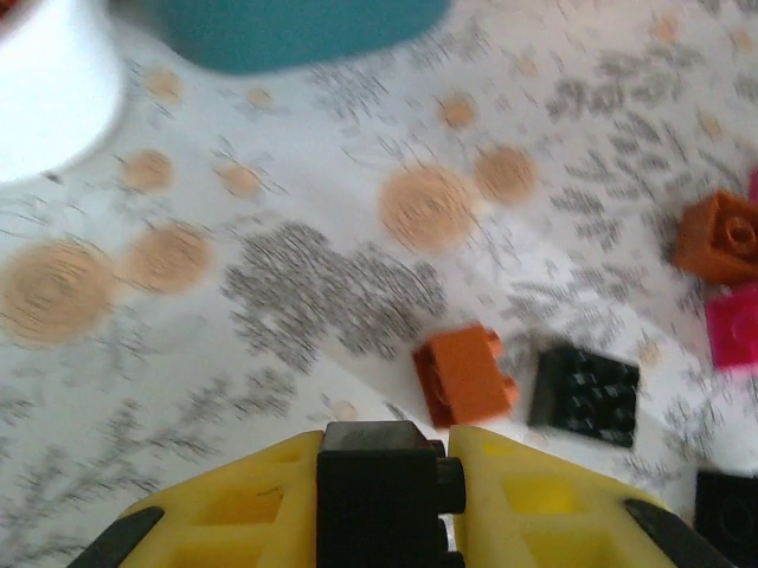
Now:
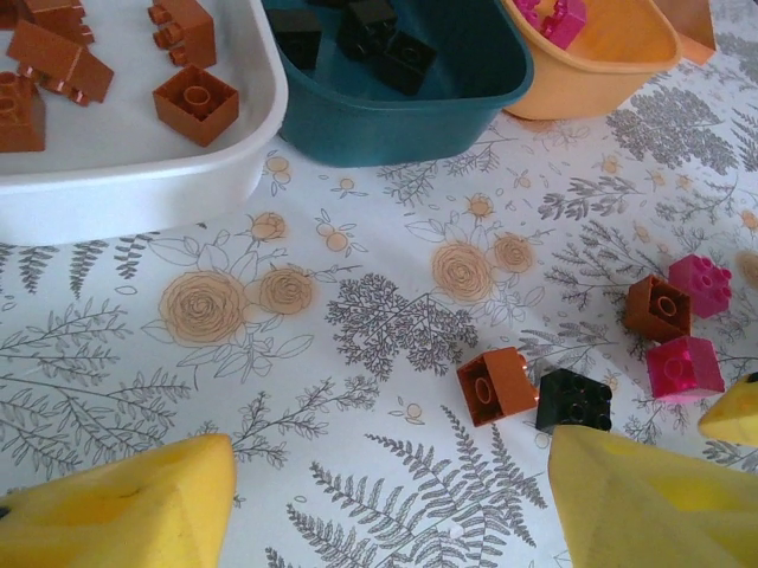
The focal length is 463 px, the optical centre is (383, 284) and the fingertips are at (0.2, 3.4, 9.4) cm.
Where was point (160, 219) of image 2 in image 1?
out of view
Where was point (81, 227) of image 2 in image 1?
out of view
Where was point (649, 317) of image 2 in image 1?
[712, 254]
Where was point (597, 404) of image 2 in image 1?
[614, 391]
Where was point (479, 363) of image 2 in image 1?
[427, 349]
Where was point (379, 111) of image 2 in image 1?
out of view
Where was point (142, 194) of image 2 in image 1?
out of view
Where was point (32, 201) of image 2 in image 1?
out of view
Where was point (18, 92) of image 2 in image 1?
out of view
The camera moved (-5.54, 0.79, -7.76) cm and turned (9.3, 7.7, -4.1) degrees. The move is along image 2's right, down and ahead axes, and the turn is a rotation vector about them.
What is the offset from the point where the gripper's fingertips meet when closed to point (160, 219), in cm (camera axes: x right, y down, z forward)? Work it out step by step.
Same point in image 1: out of view, so can't triangulate
Depth by eye ~ 21.5 cm
Right of the camera = (x - centre x) * depth / focal length = (160 - 383) * 21.5 / 463 = -10.4 cm
Down from the camera = (y - centre y) * depth / focal length = (219 - 284) * 21.5 / 463 = -3.0 cm
Offset = (right, down, depth) - fingertips = (-10.4, -3.0, 21.5) - (0.2, 3.4, 9.4) = (-10.6, -6.4, 12.1) cm
Between the fingers? no
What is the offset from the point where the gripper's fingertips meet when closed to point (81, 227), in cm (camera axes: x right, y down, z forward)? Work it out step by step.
Same point in image 1: out of view, so can't triangulate
Depth by eye ~ 20.1 cm
Right of the camera ~ -13.3 cm
Down from the camera ~ -2.5 cm
Offset = (right, down, depth) - fingertips = (-13.3, -2.5, 20.1) - (0.2, 3.4, 9.4) = (-13.5, -5.9, 10.7) cm
Between the fingers? no
